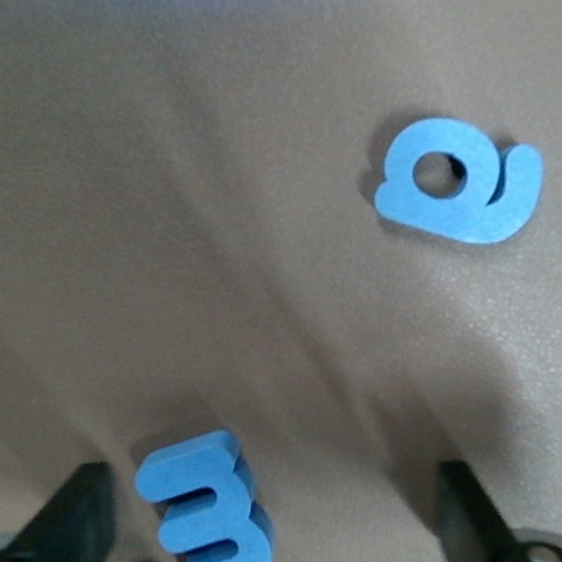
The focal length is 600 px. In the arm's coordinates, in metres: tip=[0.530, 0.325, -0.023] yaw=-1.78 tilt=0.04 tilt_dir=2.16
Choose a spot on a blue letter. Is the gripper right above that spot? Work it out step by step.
Blue letter: at (204, 514)
Where the gripper would land: (276, 470)
Error right in the picture ≈ -0.015 m
Error up in the picture ≈ 0.003 m
Picture right, in the arm's axes = (cos(yaw), sin(yaw)) = (cos(-1.78), sin(-1.78)) = (-0.208, -0.978)
Picture up, in the arm's axes = (-sin(yaw), cos(yaw)) = (0.978, -0.208)
Move = error right × picture right + error up × picture up = -0.015 × (-0.208, -0.978) + 0.003 × (0.978, -0.208) = (0.006, 0.014) m
Goal = tip + move = (0.530, 0.325) + (0.006, 0.014) = (0.536, 0.339) m
Length of the move = √(0.006² + 0.014²) = 0.015 m
Lined up (within 0.02 m)? 0.015 < 0.02, so yes
